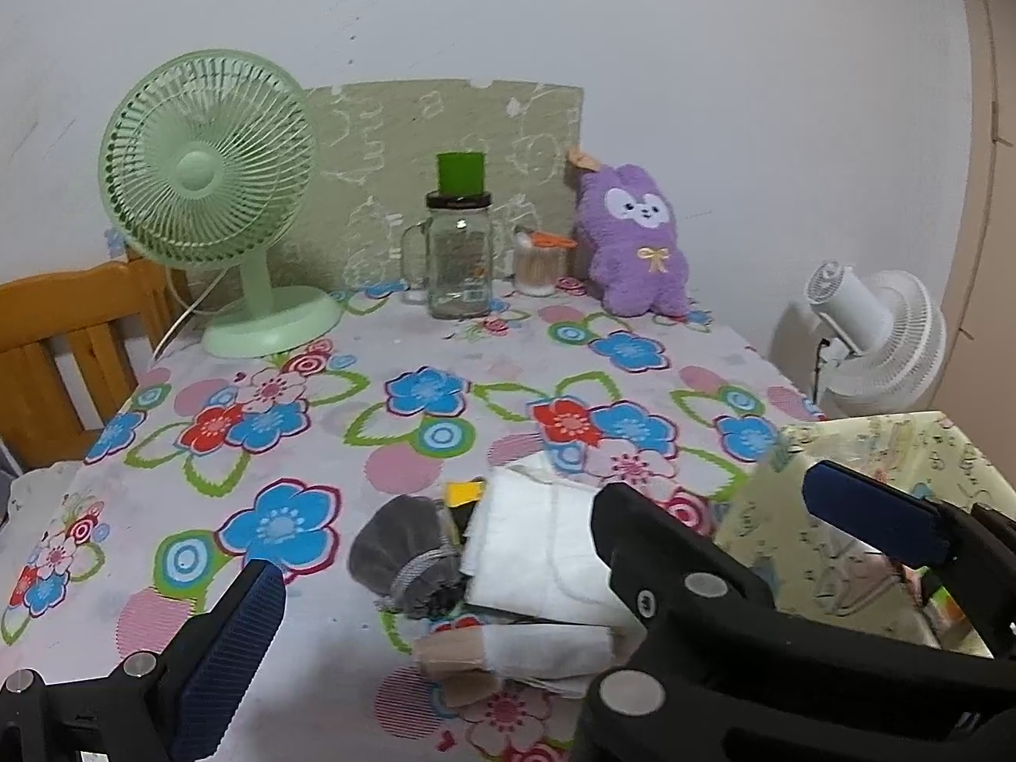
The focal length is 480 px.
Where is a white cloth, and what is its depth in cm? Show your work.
Pixel: (532, 558)
Edges: (545, 618), (567, 479)
Span in pixels = sqrt((567 - 545)^2 + (618 - 479)^2) = 141 px
Actual span ≈ 7.0 cm
Distance = focal length * actual span / span in pixels = 480 * 7.0 / 141 = 23.8 cm
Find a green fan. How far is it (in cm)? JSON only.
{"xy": [211, 146], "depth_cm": 30.9}
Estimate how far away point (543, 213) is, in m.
0.609
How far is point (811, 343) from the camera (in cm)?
78.7
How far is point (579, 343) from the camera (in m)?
0.487
